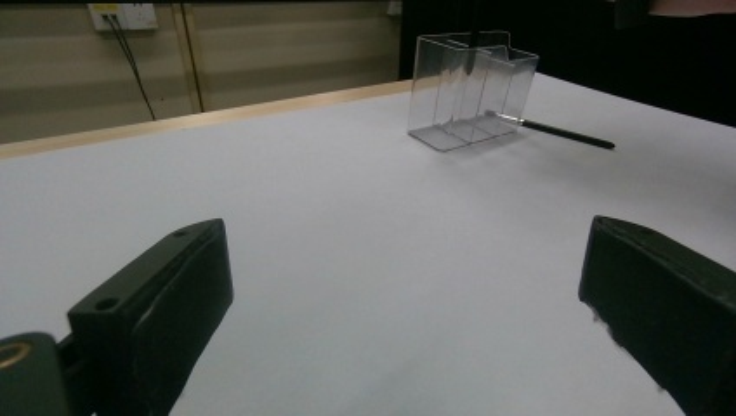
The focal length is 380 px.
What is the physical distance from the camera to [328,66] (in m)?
1.638

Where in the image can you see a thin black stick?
(566, 132)

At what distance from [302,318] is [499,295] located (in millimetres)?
116

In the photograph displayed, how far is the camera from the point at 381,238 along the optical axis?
26.3 cm

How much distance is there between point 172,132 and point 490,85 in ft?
1.044

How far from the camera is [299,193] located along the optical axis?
0.303m

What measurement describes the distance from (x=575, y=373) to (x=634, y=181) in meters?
0.254

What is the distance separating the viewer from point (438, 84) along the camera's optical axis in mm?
356

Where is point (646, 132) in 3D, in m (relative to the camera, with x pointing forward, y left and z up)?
(0.462, -0.347, 0.093)

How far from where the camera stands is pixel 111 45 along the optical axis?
1160 mm

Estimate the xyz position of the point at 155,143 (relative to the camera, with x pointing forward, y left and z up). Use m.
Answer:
(0.359, 0.203, 0.062)

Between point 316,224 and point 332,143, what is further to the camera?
point 332,143

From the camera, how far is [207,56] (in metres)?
1.356

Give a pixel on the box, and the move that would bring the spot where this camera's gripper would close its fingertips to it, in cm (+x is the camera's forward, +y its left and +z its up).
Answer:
(469, 91), offset (23.8, -8.5, 11.6)

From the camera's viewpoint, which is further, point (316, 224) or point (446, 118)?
point (446, 118)

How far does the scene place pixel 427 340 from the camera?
19.6 cm

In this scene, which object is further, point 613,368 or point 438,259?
point 438,259

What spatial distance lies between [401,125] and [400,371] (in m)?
0.305

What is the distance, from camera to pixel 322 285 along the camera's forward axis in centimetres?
22.4
